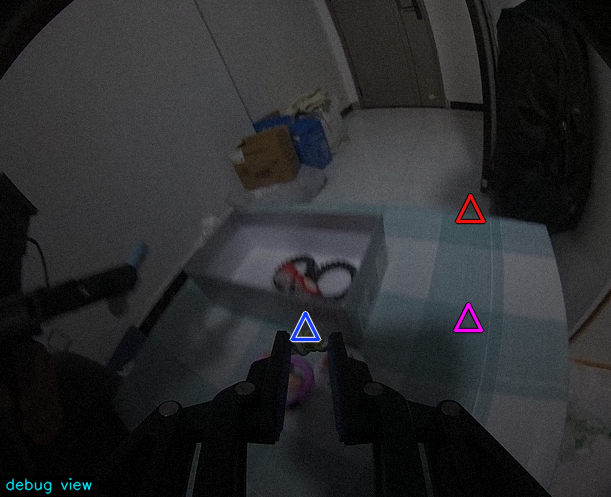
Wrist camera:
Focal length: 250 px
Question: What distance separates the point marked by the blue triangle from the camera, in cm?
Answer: 20.4 centimetres

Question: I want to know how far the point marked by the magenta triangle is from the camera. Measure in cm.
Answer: 17.4 centimetres

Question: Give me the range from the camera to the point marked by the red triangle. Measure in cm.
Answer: 83.6 centimetres

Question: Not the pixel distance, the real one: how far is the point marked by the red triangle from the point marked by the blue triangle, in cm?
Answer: 93.2 centimetres

